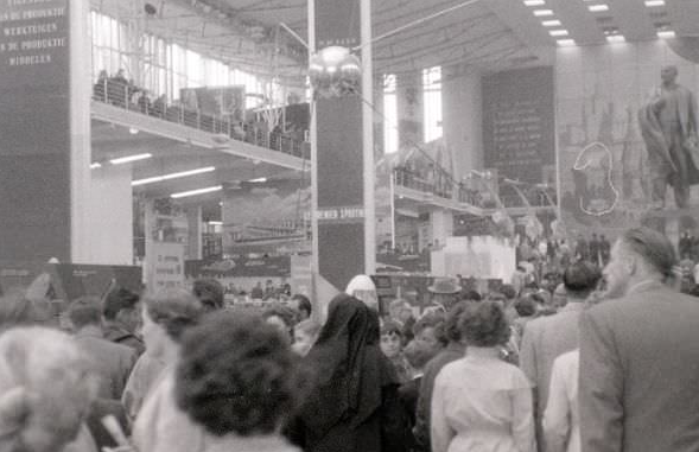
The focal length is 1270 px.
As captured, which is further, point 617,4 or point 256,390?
point 617,4

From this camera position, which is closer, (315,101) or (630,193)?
(315,101)

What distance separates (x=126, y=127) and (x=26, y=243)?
12.3 metres

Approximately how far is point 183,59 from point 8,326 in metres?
40.3

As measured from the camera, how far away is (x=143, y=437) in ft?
10.5

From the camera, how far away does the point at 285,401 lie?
2.38 meters

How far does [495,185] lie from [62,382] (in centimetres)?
4897

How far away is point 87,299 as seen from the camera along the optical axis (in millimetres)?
5971

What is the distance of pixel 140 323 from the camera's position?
280 inches

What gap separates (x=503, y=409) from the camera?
555 cm

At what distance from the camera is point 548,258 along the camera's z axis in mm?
32833

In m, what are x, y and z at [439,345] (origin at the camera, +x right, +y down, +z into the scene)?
(0.54, 0.72, 7.61)

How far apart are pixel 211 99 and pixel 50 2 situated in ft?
64.4

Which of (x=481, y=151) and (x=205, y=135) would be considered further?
(x=481, y=151)

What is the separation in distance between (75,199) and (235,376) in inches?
566

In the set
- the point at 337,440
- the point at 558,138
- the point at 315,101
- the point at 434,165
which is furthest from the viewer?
the point at 434,165

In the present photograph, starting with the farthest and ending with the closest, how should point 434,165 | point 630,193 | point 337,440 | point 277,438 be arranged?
1. point 434,165
2. point 630,193
3. point 337,440
4. point 277,438

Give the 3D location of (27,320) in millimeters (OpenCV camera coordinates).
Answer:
(-1036, 306, 4115)

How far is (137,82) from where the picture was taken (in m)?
34.4

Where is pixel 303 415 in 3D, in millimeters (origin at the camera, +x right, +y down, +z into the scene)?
(-195, 801, 5362)

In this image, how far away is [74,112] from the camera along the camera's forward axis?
16191 millimetres

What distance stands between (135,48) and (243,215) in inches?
214

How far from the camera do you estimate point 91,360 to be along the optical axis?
2446mm
